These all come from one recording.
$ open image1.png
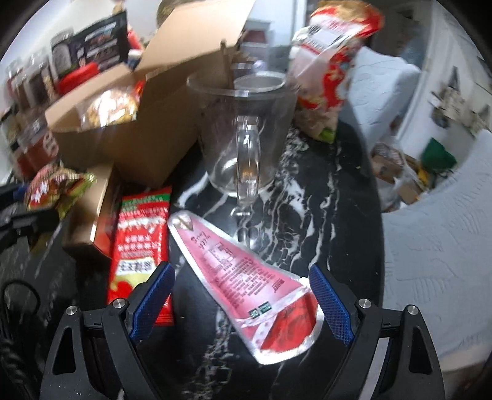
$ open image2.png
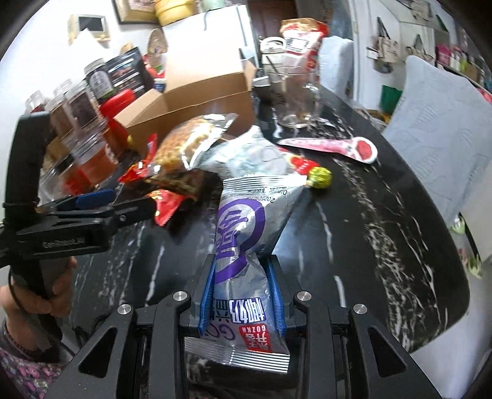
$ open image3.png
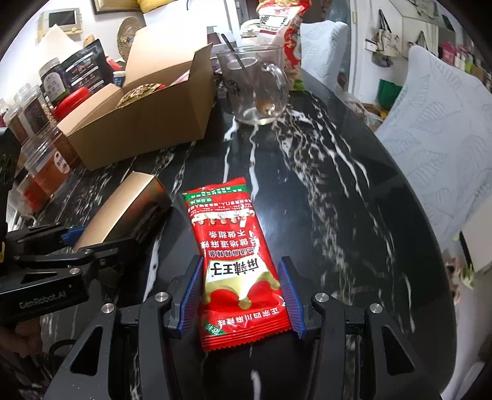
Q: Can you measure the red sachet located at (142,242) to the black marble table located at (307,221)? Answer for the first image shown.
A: 15.3 cm
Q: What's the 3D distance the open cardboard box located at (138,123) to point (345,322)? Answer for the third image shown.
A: 28.2 cm
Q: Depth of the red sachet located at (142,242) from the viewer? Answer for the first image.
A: 14.5 cm
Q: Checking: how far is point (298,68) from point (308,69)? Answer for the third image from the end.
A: 3.1 cm
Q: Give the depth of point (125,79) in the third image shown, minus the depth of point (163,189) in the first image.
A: 14.0 cm
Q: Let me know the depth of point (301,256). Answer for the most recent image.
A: 13.1 cm
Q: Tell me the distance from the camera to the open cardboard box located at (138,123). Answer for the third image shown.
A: 20.4 cm
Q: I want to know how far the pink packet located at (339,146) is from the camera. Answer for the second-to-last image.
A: 24.7 cm
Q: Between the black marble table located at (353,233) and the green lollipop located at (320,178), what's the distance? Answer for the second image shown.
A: 7.2 cm
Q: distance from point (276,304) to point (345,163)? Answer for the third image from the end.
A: 20.7 cm
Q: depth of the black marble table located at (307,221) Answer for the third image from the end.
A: 17.3 cm
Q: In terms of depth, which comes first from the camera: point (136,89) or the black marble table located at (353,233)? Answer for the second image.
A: the black marble table located at (353,233)
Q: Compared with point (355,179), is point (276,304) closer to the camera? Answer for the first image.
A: yes
